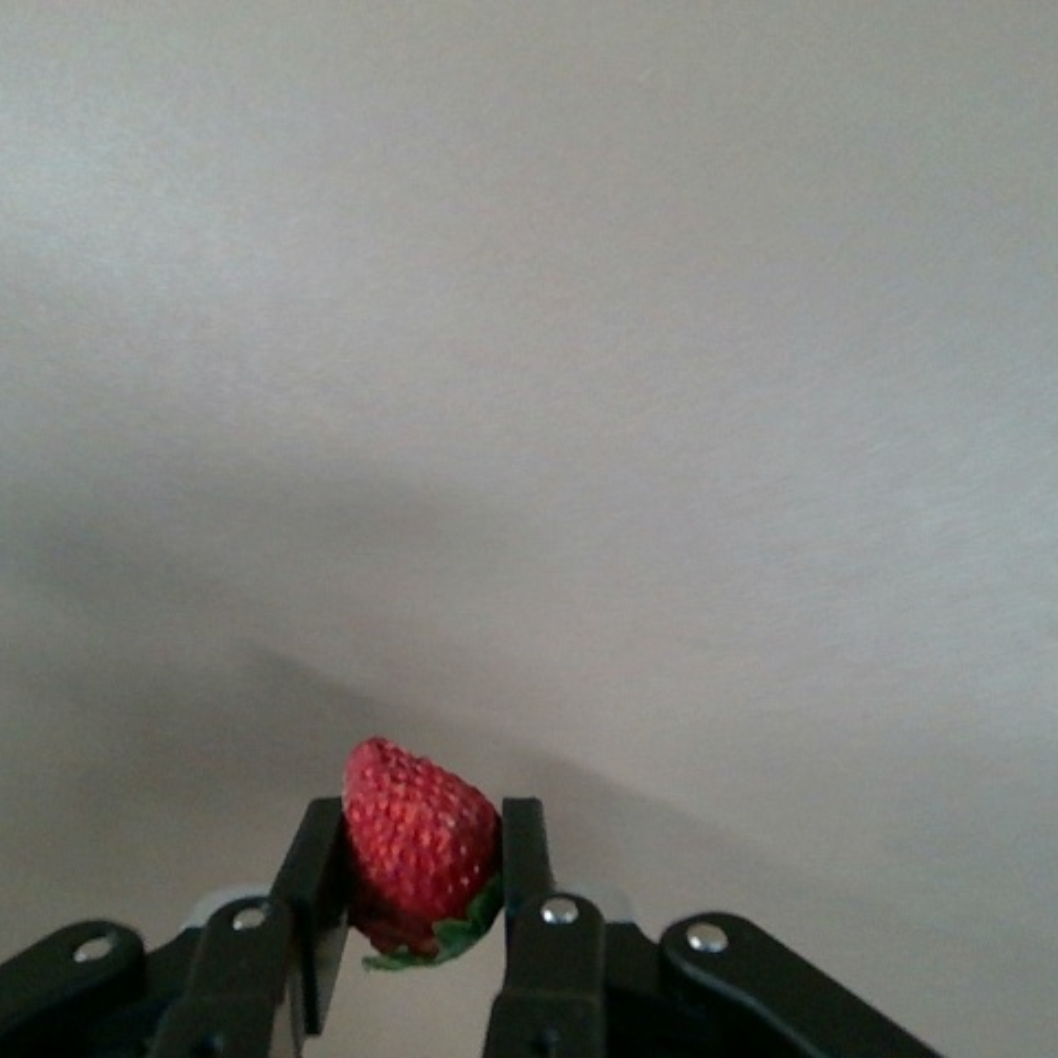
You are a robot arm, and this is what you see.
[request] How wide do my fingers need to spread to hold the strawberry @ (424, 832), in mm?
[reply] 24
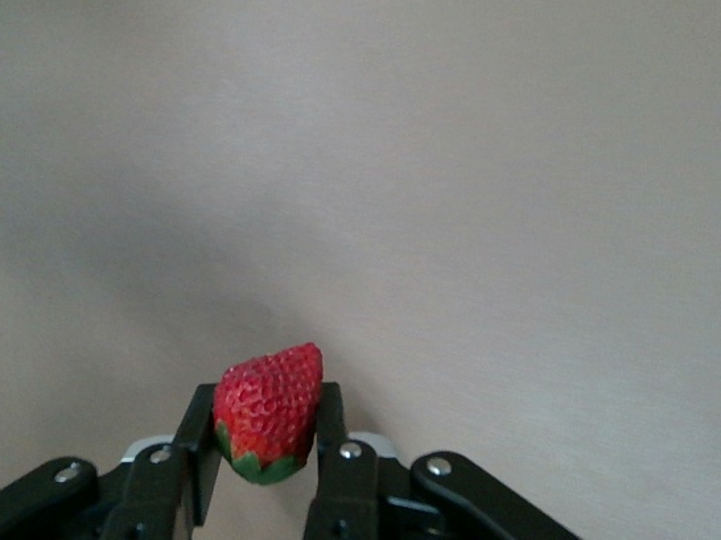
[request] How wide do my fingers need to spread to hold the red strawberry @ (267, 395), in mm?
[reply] 26
